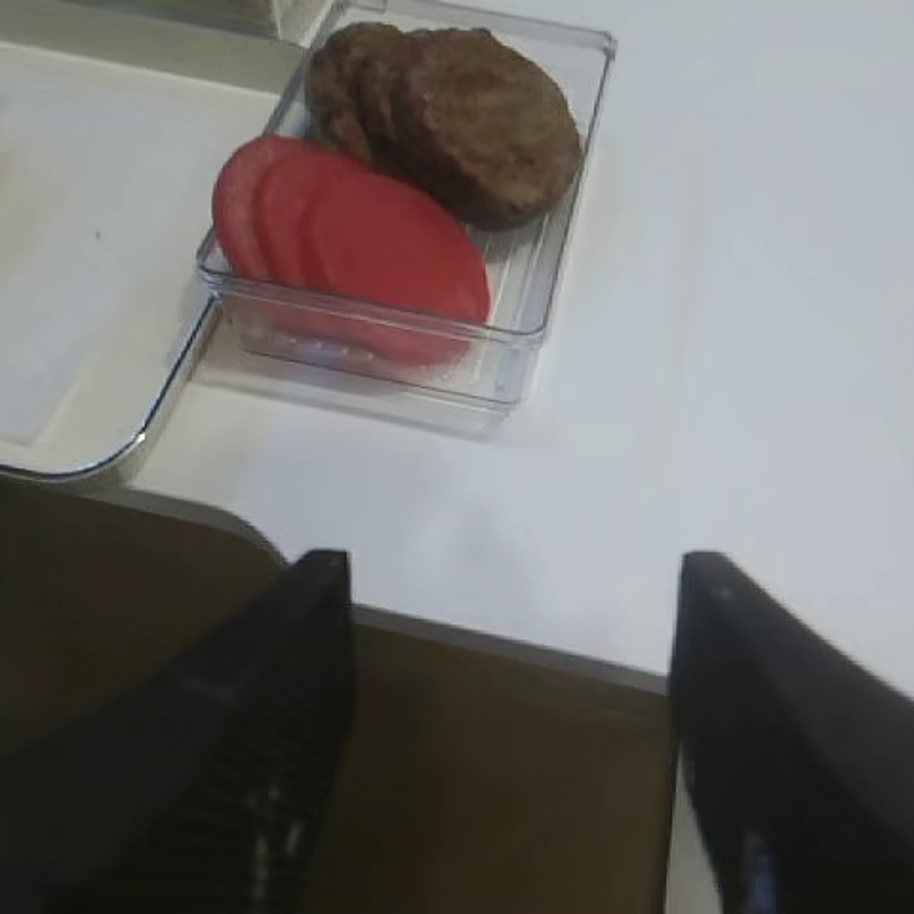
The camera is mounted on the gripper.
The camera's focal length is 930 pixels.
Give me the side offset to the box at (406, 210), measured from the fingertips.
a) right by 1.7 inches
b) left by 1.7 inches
b)
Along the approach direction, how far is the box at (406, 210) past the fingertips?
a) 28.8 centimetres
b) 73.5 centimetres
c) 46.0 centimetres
a)
